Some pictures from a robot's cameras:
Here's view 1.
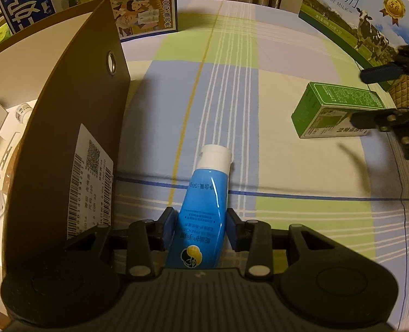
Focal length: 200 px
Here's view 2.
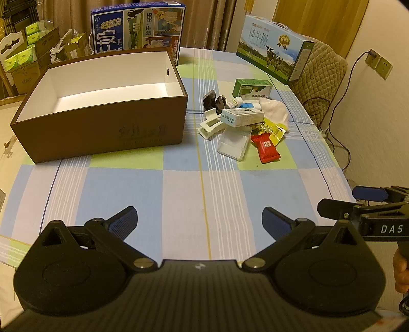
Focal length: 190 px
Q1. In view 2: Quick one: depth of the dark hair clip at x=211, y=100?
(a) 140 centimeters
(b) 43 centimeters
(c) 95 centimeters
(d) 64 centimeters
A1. b

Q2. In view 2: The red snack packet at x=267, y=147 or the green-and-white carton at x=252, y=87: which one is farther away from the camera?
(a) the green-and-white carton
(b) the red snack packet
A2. a

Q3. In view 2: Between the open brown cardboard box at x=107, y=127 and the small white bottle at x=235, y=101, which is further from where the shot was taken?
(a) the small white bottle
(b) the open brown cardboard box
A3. a

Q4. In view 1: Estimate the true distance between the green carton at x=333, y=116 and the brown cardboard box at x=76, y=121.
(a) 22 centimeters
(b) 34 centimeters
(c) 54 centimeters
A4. a

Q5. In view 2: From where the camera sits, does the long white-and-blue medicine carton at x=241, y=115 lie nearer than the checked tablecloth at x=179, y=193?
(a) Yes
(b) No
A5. b

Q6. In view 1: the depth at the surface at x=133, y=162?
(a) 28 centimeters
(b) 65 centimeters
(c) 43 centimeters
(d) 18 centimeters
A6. d

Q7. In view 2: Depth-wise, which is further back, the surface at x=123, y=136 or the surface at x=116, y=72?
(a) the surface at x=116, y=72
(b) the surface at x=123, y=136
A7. a

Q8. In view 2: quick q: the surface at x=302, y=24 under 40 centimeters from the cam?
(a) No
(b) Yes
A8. a

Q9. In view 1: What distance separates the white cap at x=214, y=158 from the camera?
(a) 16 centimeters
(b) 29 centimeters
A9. a

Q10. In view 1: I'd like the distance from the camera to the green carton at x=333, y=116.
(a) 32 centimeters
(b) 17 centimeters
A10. b

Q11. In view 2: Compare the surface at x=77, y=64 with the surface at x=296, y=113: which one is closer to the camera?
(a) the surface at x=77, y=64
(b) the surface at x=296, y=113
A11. a

